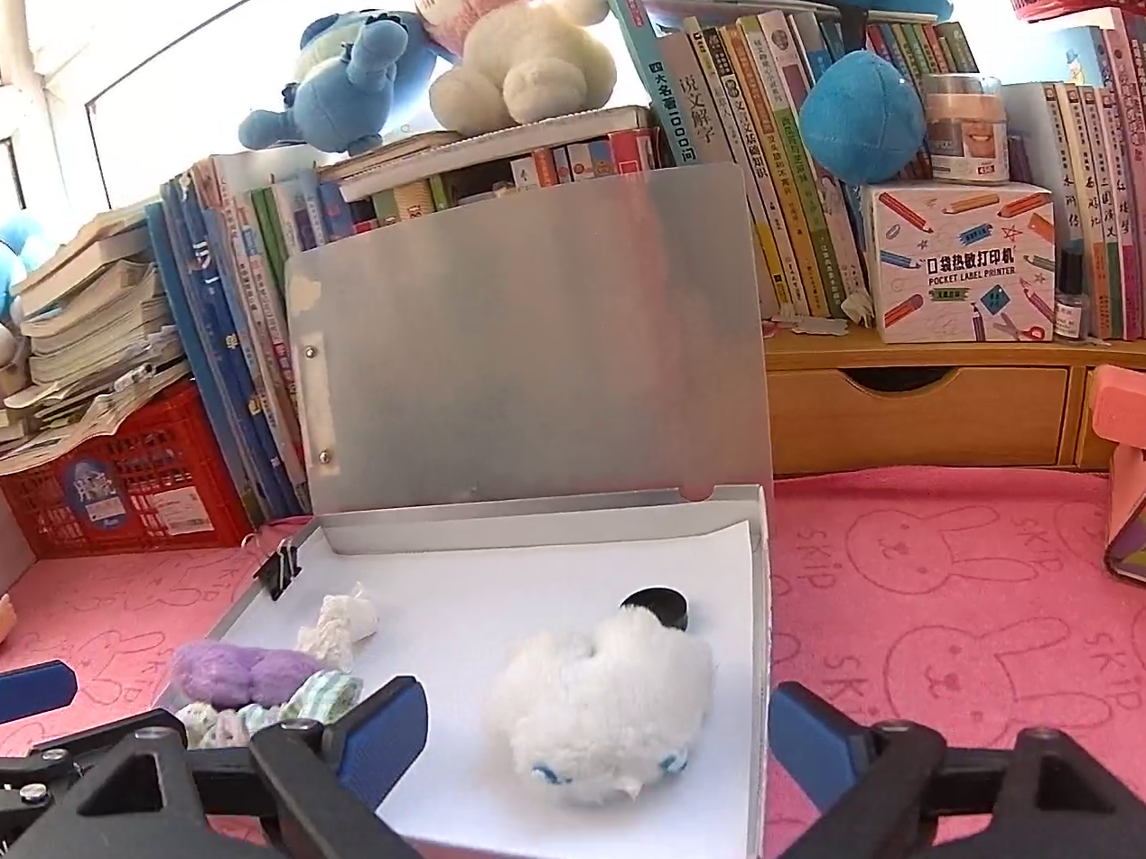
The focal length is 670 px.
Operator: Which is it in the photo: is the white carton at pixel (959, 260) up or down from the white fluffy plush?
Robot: Up.
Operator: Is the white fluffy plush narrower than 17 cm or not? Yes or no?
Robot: Yes.
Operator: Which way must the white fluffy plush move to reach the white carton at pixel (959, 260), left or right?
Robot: Right.
